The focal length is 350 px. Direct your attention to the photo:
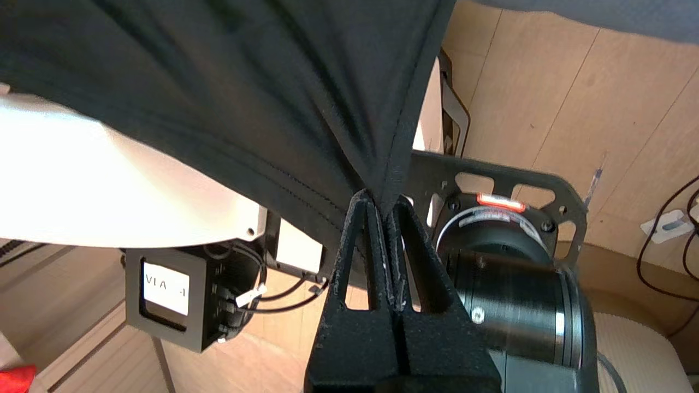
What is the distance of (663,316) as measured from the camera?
2.677 feet

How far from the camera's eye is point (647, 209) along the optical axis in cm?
75.2

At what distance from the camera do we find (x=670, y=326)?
817 mm

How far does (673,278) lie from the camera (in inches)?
30.91

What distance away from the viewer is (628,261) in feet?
2.661

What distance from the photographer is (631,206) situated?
0.763m
